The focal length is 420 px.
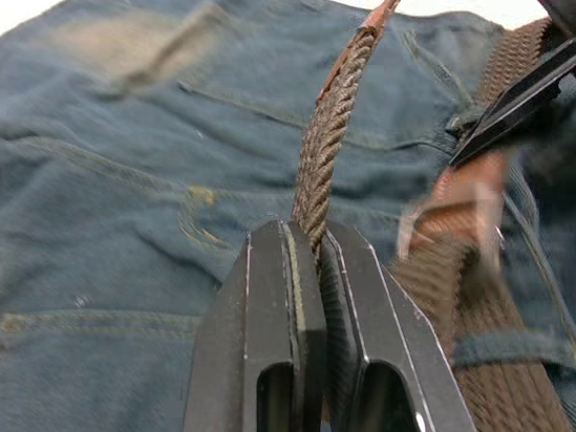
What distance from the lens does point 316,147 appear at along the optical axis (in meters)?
0.098

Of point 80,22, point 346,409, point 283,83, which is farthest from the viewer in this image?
point 80,22

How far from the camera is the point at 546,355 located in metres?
0.147

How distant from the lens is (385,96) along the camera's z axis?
0.292 meters

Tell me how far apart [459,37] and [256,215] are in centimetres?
23.3

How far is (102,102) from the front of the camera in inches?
12.00

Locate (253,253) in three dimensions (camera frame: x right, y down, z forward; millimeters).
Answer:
(-6, 7, 76)

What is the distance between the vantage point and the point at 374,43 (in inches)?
4.39

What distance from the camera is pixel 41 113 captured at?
0.291 metres

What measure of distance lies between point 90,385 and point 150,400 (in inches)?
1.09

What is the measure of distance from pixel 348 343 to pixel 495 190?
5.96 inches

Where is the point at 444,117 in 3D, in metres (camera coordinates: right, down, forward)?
(0.100, -0.063, 0.268)

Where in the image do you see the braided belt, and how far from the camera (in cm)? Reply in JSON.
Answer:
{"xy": [332, 123], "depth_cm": 9.6}

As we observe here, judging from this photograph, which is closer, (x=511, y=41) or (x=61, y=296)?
(x=61, y=296)

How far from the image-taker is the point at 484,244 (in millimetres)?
167

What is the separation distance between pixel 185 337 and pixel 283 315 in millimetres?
137

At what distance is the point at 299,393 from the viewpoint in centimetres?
6.2

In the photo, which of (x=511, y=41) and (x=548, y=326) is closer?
(x=548, y=326)
